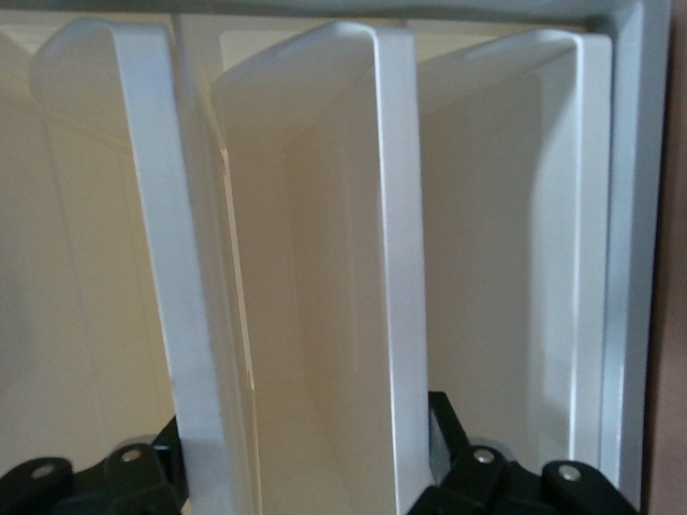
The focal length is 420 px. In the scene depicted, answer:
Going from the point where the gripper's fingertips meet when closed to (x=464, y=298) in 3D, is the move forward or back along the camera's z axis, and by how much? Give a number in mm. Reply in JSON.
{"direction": "forward", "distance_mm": 63}

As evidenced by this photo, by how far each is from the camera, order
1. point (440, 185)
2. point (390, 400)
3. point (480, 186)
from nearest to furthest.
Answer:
point (390, 400) → point (480, 186) → point (440, 185)

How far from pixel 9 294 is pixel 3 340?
0.018 m

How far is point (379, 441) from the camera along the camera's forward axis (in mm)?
166

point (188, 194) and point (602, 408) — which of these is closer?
point (188, 194)

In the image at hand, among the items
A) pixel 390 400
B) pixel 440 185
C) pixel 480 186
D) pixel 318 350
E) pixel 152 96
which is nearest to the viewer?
pixel 152 96

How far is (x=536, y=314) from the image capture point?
0.559 ft

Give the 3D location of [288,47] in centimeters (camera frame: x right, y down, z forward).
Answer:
(-1.8, -6.6, 12.8)

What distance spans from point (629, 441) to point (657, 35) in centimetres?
13.6

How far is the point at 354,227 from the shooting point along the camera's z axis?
0.613 ft

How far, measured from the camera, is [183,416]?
11.4cm

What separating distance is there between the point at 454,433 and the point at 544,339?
6.7 cm

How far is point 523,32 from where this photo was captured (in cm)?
13.2

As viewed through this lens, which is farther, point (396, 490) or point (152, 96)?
point (396, 490)

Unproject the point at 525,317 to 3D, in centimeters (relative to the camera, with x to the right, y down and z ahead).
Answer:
(7.7, 2.4, 17.8)

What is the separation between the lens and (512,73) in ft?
0.530

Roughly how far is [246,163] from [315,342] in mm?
195

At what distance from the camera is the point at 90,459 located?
20.0cm

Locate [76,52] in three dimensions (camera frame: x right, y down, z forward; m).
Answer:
(-0.078, -0.060, 0.118)

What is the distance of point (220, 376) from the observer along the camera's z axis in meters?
0.117

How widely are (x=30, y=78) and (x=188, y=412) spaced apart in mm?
131

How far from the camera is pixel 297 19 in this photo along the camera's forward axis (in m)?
0.119

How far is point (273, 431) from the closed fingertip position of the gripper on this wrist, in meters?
0.251

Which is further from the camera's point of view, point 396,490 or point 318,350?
point 318,350

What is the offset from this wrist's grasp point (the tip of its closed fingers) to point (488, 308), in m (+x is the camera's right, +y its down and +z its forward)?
(0.080, -0.039, 0.041)

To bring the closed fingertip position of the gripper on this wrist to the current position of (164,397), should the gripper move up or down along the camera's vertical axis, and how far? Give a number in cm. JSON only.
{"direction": "down", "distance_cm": 3.7}

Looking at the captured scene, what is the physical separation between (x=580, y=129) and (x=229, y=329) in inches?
5.12
